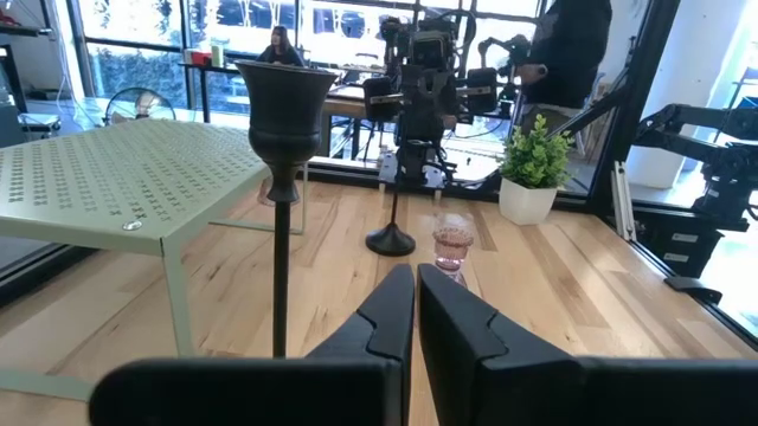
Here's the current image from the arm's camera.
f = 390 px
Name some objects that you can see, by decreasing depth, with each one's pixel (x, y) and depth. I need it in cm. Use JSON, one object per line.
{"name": "black fan", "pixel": [132, 103], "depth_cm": 364.9}
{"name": "potted green plant", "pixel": [532, 166], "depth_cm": 61.0}
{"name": "black candle holder", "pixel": [390, 240], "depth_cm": 53.0}
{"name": "pink glass goblet", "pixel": [451, 245], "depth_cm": 36.2}

